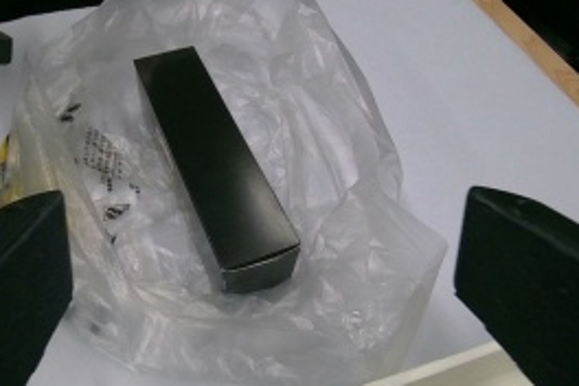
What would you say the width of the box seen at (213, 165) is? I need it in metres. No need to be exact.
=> Approx. 0.04 m
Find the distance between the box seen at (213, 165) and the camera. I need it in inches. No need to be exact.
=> Approx. 12 in
